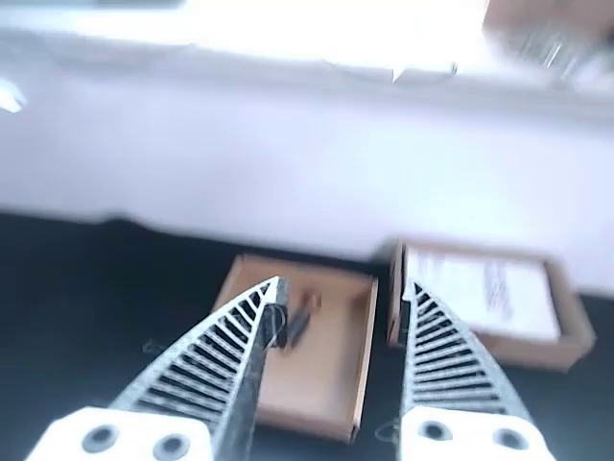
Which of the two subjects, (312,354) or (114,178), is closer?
(312,354)

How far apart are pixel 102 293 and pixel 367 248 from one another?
311 mm

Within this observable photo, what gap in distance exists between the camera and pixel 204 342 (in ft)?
0.34

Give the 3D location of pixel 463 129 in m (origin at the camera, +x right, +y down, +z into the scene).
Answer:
(0.150, -0.089, 0.410)

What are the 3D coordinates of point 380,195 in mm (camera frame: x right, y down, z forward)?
(84, -31, 475)

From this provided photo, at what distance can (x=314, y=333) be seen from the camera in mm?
459

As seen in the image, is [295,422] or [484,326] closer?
[295,422]

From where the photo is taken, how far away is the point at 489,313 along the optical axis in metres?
0.44

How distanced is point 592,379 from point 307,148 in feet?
1.21

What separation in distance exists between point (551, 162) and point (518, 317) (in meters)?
0.15

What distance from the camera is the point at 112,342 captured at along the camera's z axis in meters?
0.45

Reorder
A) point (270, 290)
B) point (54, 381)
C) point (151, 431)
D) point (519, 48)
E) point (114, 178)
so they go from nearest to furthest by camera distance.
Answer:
point (151, 431) < point (270, 290) < point (519, 48) < point (54, 381) < point (114, 178)

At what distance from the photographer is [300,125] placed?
43.8 cm

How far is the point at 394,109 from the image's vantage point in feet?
1.34

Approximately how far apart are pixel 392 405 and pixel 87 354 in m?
0.30

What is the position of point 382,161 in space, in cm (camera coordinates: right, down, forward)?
(8.1, -6.4, 44.8)

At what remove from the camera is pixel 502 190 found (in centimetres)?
44.5

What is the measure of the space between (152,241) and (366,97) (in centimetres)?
31.9

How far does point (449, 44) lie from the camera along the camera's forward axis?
0.36 m

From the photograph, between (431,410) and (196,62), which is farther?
(196,62)

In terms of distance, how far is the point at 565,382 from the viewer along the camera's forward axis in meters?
0.43

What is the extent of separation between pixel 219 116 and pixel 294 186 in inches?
4.34

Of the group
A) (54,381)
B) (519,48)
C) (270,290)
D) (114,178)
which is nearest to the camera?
(270,290)
